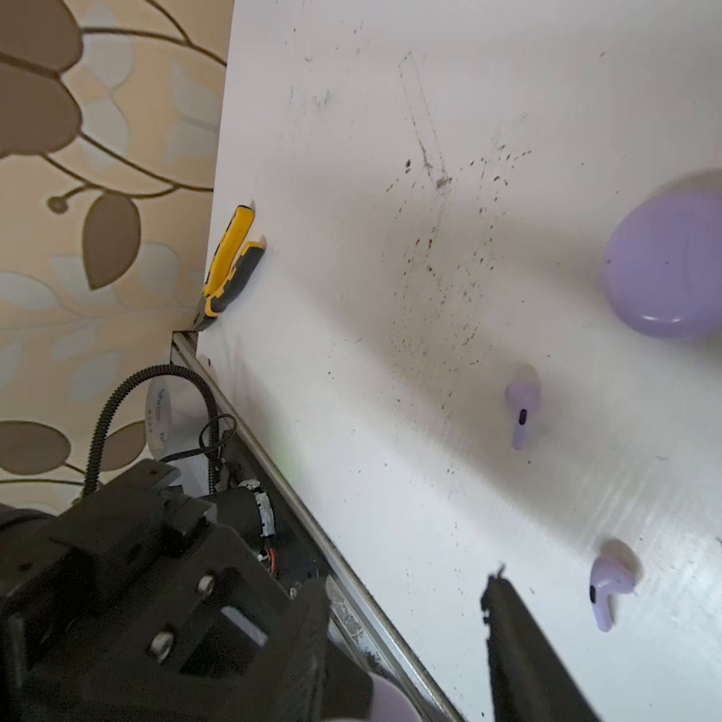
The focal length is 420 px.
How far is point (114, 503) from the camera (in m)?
0.132
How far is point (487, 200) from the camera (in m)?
0.220
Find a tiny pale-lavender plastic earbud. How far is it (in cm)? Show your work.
Position in the image: (524, 386)
Edges: (522, 366), (522, 447)
Apparent span = 447 - 366 = 81 px
Actual span ≈ 3.8 cm
Depth = focal length × actual span / apparent span = 420 × 3.8 / 81 = 19.7 cm
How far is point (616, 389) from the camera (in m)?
0.178
